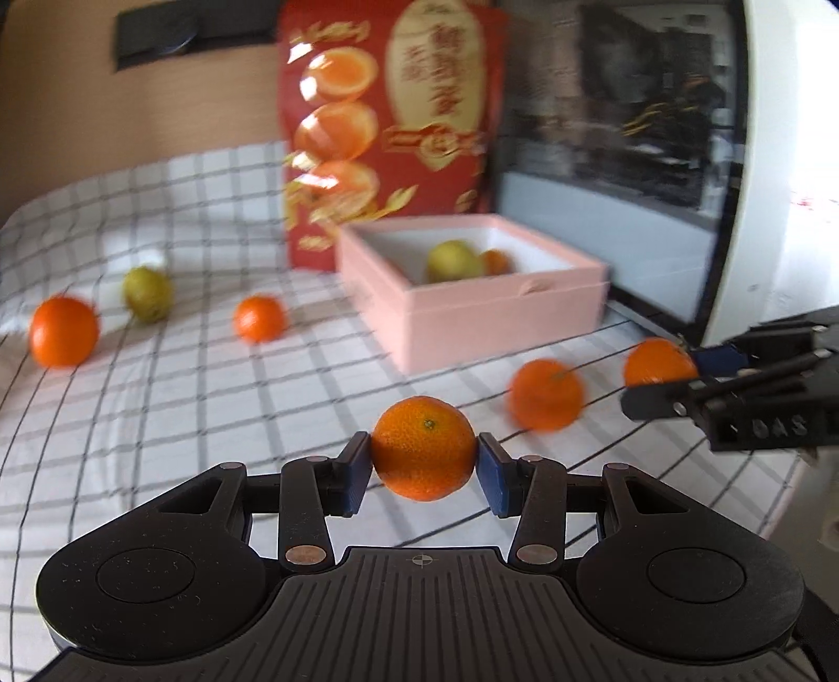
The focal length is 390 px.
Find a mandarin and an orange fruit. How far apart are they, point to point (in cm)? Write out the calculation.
Mandarin: at (656, 361), depth ≈ 16.7 cm
Orange fruit: at (423, 444), depth ≈ 13.2 cm
Difference across the image ≈ 11.7 cm
Depth difference = 16.7 − 13.2 = 3.5 cm
Straight-line distance = √(difference across the image² + depth difference²) = √(11.7² + 3.5²) = 12.2 cm
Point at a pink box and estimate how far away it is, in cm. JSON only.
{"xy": [551, 299], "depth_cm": 30.6}
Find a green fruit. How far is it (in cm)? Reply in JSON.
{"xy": [147, 289], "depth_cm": 31.8}
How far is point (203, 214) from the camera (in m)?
0.429
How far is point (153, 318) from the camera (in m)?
0.330
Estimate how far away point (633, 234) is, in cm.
32.3
